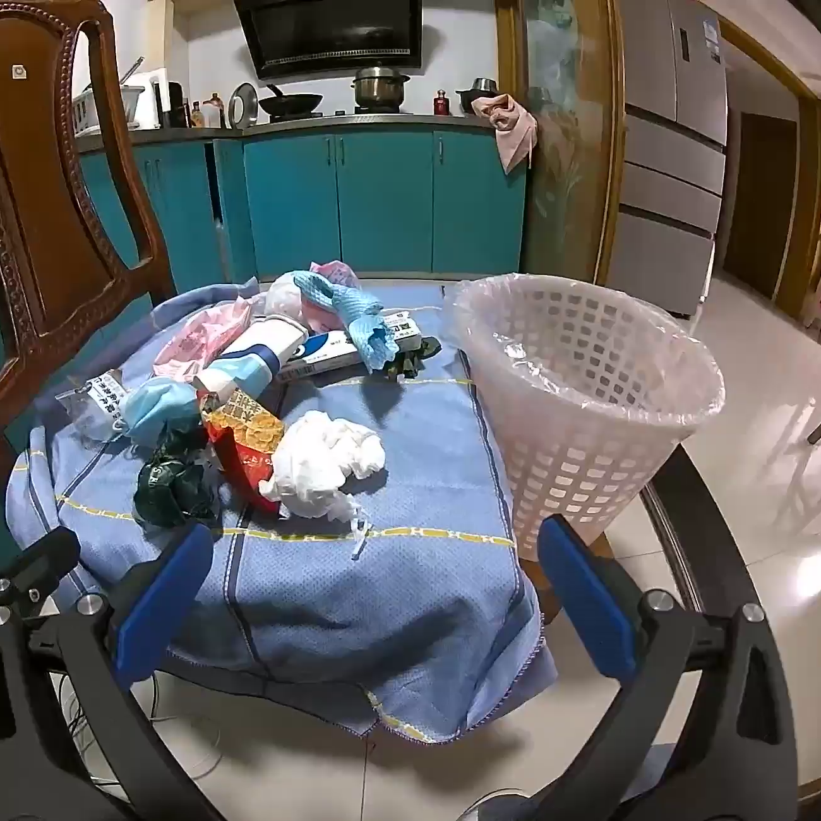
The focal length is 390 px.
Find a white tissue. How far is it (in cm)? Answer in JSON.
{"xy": [321, 451], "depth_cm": 20.7}
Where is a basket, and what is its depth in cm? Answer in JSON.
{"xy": [591, 386], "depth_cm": 45.5}
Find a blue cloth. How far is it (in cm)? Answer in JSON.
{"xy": [359, 309], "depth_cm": 31.5}
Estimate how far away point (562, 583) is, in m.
0.092
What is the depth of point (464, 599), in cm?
18.1
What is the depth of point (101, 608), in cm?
6.1
